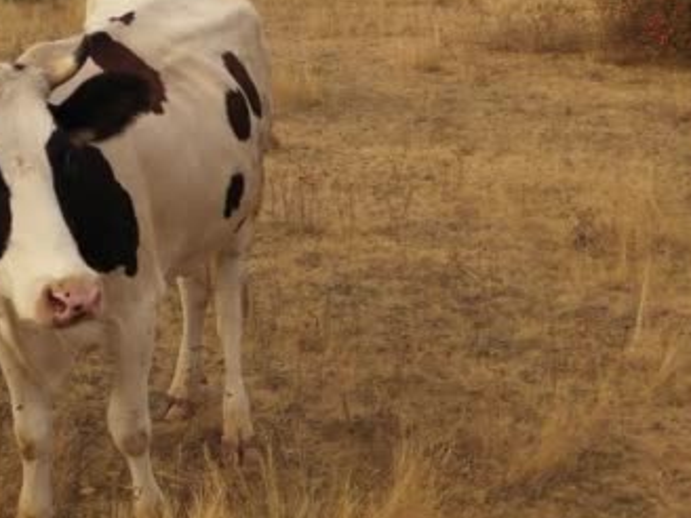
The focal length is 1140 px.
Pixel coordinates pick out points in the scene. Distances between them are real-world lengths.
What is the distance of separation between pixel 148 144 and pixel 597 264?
3360 mm

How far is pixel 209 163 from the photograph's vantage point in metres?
4.23

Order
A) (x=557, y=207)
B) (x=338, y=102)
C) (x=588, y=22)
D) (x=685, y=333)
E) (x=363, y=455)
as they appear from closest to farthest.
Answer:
(x=363, y=455)
(x=685, y=333)
(x=557, y=207)
(x=338, y=102)
(x=588, y=22)

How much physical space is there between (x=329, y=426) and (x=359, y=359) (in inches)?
26.7

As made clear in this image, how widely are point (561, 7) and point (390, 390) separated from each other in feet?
29.9

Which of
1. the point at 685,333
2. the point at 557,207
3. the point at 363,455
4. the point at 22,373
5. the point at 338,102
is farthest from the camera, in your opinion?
the point at 338,102

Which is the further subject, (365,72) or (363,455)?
(365,72)

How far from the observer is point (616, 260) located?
256 inches

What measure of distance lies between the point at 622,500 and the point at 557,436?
0.37 m

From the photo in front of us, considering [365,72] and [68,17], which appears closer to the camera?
[365,72]

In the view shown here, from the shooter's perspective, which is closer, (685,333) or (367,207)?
(685,333)

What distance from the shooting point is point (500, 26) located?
1283 centimetres

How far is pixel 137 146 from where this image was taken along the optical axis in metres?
3.83

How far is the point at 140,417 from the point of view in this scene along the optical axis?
388cm

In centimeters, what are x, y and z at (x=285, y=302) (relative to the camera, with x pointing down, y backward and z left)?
(23, -620, 32)

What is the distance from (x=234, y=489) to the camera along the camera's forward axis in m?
4.46

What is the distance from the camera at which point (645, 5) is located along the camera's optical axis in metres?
11.7

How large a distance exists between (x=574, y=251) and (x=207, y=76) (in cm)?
299

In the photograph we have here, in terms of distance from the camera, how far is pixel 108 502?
4.34 metres

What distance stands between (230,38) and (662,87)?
6607 millimetres

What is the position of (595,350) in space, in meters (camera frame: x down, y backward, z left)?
(0.45, -5.54, -1.21)

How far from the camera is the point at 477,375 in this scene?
5360 mm

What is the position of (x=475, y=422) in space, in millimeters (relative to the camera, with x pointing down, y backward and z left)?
(697, -4887, -554)
